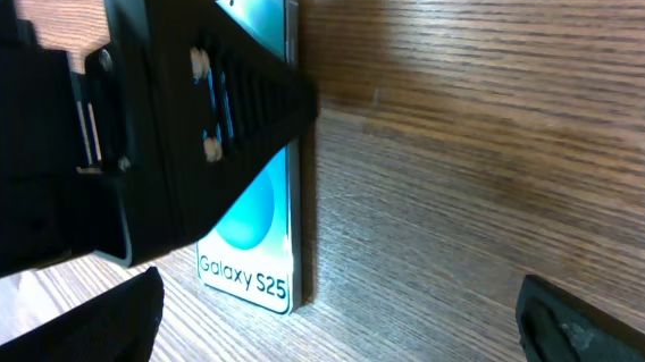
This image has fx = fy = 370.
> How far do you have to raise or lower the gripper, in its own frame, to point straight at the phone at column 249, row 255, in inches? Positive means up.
-1.6
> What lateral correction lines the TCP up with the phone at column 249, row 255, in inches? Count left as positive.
+1.7
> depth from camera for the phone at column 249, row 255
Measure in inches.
6.7
